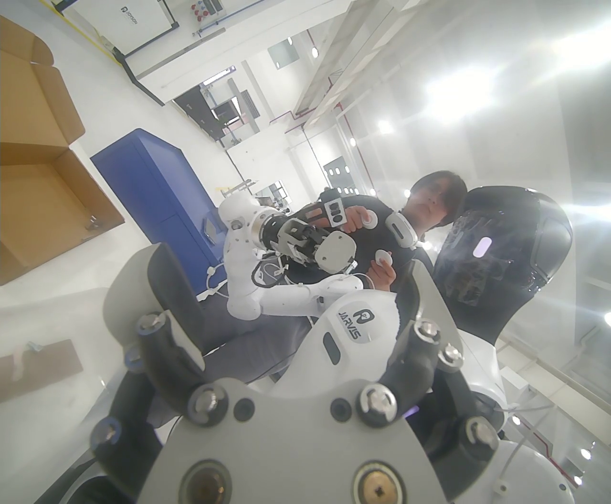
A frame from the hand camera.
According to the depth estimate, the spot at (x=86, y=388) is 0.4 metres from the camera.
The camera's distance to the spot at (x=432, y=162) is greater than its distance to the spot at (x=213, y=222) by 3.6 metres.
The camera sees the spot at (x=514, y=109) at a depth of 3.0 metres.
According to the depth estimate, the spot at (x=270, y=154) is 6.4 metres from the camera.
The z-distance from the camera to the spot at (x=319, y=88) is 6.1 metres.
